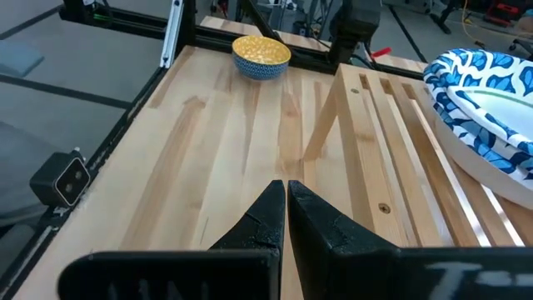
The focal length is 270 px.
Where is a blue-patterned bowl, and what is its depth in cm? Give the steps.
Location: (261, 55)
Opposite edges: (233, 57), (290, 57)
Span in pixels = 290 - 233 = 57 px
Real span: about 12.1 cm
Depth = focal length * real span / span in pixels = 270 * 12.1 / 57 = 57.3 cm
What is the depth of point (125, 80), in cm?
186.3
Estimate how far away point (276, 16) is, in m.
2.781
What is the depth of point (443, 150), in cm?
23.6
